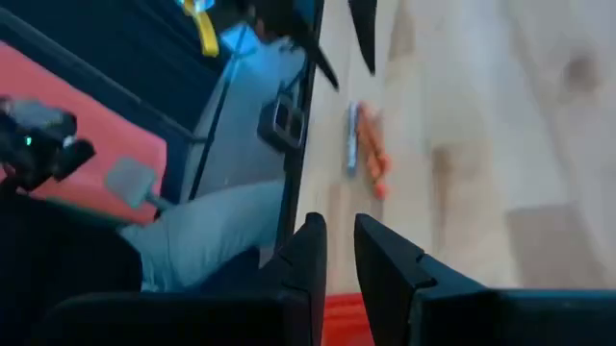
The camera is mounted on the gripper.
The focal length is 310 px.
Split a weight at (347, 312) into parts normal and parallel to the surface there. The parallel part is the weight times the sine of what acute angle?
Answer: ~78°
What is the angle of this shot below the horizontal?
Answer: ~44°
